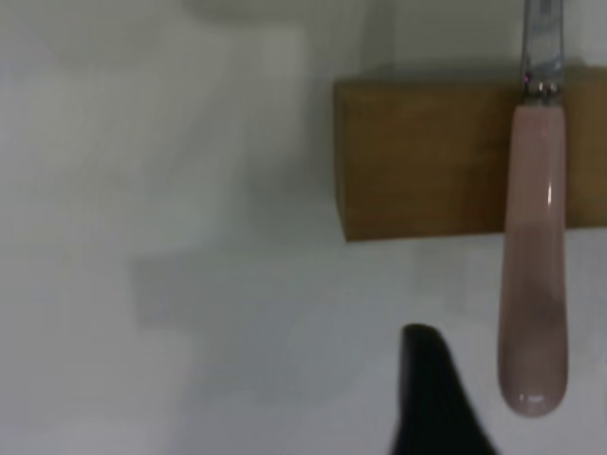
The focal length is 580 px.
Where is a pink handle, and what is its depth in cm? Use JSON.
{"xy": [532, 310], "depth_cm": 12.0}
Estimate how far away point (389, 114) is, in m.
0.13
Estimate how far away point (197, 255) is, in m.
0.17
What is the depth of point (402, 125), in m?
0.13
